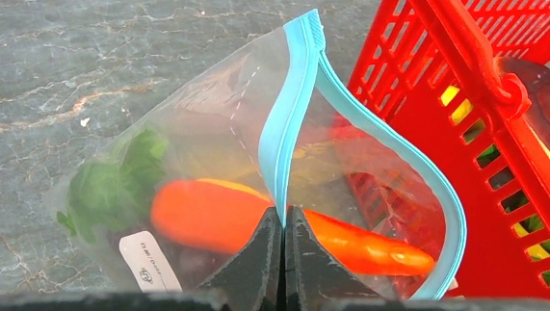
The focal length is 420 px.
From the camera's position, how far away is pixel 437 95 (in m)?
0.282

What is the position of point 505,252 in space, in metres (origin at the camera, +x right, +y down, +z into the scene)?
(0.144, 0.061, 0.253)

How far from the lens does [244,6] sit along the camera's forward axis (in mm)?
548

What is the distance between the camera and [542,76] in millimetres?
424

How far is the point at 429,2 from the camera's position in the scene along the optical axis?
26.0 cm

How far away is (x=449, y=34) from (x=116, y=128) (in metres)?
0.317

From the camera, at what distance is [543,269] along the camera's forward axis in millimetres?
228

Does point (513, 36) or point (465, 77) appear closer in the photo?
point (465, 77)

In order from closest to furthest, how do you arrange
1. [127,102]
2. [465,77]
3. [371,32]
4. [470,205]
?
1. [465,77]
2. [470,205]
3. [371,32]
4. [127,102]

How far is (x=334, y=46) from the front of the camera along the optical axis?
55.6cm

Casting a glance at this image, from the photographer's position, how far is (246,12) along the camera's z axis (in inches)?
21.39

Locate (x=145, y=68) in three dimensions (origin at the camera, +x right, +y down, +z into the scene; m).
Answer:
(-0.141, -0.095, 0.462)

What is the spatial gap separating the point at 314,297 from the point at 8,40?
0.480m

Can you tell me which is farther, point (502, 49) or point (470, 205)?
point (502, 49)

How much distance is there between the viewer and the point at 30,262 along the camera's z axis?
34.2 centimetres

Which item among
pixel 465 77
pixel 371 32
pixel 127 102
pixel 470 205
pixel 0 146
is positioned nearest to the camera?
pixel 465 77

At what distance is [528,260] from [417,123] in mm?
120

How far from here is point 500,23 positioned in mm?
413

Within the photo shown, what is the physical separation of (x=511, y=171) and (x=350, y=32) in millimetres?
399

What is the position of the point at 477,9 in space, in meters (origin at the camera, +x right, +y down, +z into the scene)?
(0.191, -0.138, 0.387)

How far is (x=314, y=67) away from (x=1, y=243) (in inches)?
12.75

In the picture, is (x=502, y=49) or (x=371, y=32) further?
(x=502, y=49)

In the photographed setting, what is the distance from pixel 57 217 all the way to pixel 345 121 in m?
0.286
